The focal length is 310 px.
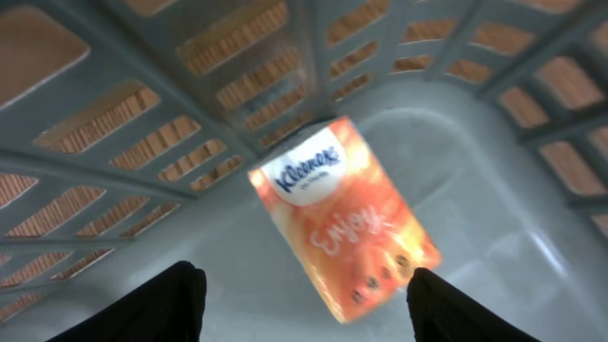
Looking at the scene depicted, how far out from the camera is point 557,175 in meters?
0.133

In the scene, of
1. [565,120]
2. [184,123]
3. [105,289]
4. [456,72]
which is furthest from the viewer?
[105,289]

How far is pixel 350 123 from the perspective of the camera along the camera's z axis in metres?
0.129

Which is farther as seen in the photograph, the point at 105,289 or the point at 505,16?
the point at 105,289

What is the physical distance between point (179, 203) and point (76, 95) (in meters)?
0.085

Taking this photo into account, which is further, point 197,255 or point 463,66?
point 197,255

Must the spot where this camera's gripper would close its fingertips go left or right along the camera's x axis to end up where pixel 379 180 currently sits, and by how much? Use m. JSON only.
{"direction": "right", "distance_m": 0.031}

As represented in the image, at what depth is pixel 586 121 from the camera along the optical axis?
0.109m

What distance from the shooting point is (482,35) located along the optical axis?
113mm

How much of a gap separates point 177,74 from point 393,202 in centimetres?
9.3

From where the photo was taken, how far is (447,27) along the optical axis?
0.365 ft

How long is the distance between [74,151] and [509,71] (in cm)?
14.9

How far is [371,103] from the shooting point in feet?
0.490

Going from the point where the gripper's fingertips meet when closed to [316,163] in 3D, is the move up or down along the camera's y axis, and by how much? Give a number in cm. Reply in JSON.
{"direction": "up", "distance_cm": 3.7}

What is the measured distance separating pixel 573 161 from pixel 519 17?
0.064m

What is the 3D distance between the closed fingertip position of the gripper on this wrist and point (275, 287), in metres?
0.065

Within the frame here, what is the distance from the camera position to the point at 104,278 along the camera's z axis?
0.156 metres

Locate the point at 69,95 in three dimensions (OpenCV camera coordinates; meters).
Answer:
(-0.048, -0.016, 0.062)

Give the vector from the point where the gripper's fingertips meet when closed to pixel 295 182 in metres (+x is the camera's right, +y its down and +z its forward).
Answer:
(-0.003, -0.029, 0.031)

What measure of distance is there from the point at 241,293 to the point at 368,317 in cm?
6.4

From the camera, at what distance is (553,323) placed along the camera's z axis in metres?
0.145

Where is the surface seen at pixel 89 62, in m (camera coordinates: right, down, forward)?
(-0.041, -0.021, 0.058)

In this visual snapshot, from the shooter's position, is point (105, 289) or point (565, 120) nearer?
point (565, 120)

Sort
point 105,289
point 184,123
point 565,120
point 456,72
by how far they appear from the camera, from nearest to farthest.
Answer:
point 184,123, point 565,120, point 456,72, point 105,289

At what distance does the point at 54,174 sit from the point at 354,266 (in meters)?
0.103

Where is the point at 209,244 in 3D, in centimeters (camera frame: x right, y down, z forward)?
(-4.9, 3.7, 15.8)

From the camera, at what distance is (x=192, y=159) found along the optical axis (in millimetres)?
116
